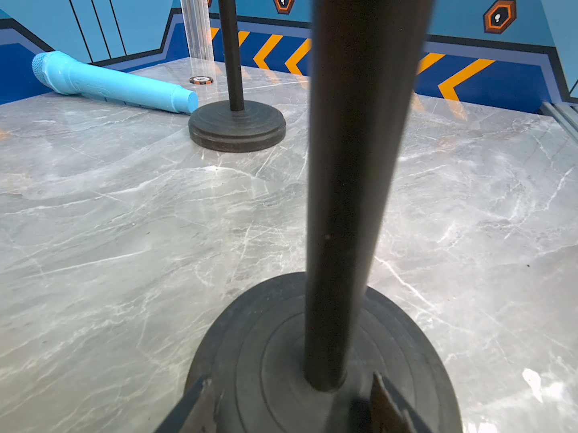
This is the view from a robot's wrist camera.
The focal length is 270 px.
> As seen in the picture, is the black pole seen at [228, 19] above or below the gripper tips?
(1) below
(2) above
(2)
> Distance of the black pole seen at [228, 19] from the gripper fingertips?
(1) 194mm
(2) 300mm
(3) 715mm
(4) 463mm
(2)
